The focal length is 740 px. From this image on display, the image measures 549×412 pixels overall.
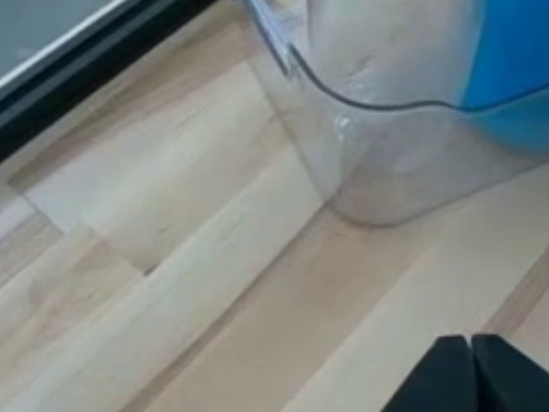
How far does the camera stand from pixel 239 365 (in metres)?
0.321

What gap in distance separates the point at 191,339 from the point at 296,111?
4.97 inches

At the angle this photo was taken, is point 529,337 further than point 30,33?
No

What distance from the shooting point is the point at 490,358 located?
93 millimetres

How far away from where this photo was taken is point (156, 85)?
399mm

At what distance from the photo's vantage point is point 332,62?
0.303 meters

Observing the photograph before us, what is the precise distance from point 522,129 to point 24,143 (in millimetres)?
240

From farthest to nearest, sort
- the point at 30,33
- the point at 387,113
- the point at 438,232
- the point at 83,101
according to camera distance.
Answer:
the point at 30,33
the point at 83,101
the point at 438,232
the point at 387,113

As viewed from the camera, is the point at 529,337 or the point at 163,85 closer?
the point at 529,337

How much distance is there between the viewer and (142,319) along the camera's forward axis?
335 mm

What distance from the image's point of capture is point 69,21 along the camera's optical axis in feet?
5.092

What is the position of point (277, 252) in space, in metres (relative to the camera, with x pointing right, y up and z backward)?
(0.003, -0.022, -0.346)

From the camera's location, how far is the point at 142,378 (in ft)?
1.057

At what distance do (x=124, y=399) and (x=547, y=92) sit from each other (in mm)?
218

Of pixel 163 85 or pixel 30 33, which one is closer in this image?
pixel 163 85

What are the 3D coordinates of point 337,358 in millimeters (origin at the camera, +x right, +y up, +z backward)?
(28, -66, -320)

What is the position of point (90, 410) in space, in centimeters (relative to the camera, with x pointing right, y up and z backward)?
(-7.4, -8.4, -31.7)

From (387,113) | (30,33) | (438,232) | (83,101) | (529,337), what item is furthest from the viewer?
(30,33)

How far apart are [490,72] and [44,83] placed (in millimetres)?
214

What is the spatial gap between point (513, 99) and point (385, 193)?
8.8 centimetres

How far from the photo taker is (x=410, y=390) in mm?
84

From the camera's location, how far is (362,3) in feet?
0.875

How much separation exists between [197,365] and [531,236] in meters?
0.165
